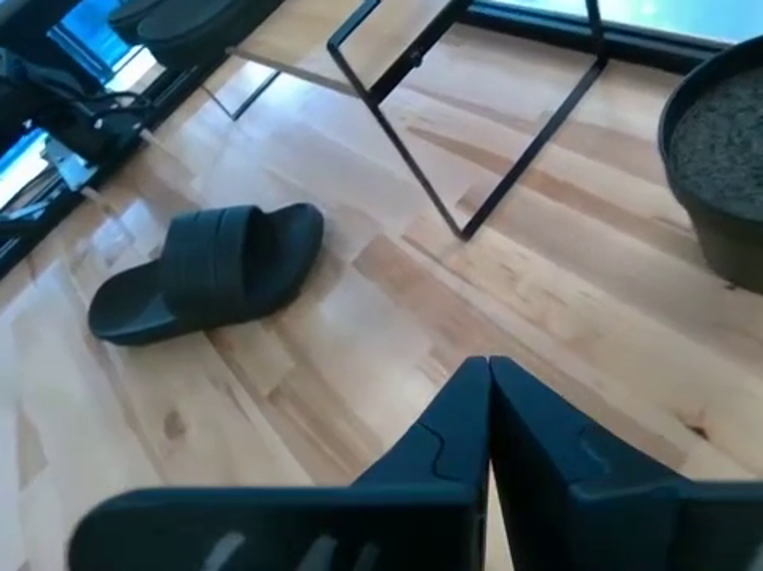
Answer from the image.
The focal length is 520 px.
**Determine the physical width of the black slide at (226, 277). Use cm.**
My estimate is 10.2 centimeters.

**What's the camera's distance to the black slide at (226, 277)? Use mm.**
The depth is 423 millimeters.

